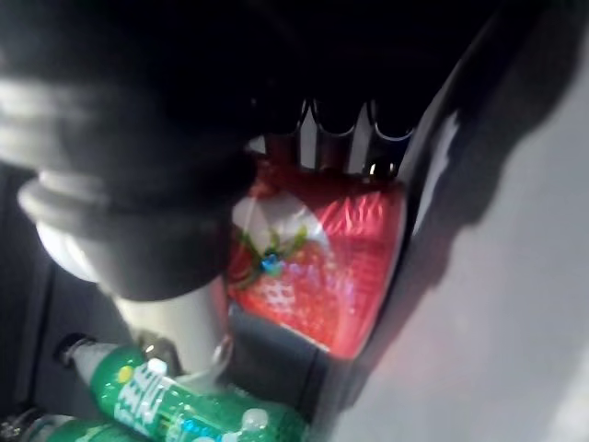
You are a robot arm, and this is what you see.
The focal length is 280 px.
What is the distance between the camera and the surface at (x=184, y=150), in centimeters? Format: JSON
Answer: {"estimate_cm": 5.0}
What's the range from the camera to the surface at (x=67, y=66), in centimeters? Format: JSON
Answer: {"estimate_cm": 3.9}
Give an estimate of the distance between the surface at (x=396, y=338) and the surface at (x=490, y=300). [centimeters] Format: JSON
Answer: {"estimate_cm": 4.5}
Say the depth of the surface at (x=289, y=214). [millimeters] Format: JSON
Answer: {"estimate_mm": 83}
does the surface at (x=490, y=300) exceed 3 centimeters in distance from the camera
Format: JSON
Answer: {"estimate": true}
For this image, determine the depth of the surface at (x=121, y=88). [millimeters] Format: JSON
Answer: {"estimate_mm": 42}
